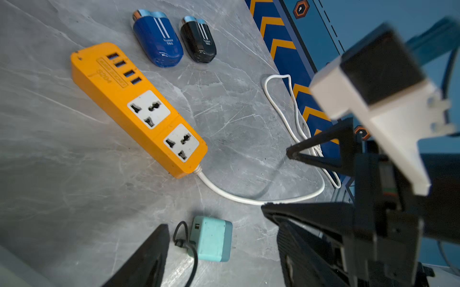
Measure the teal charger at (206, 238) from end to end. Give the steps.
Physical size ≈ 5.0 cm
Opposite edges: (189, 236), (231, 241)
Size in pixels = √((231 - 189)² + (241 - 236)²) = 42 px
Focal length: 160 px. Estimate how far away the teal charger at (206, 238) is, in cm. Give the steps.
Depth = focal length × physical size / size in pixels = 160 × 5.0 / 42 = 19.0 cm
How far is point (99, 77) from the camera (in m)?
0.159
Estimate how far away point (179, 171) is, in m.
0.188
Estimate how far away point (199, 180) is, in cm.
22.7
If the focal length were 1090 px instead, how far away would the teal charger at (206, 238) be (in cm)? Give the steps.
Depth = focal length × physical size / size in pixels = 1090 × 5.0 / 42 = 129.8 cm
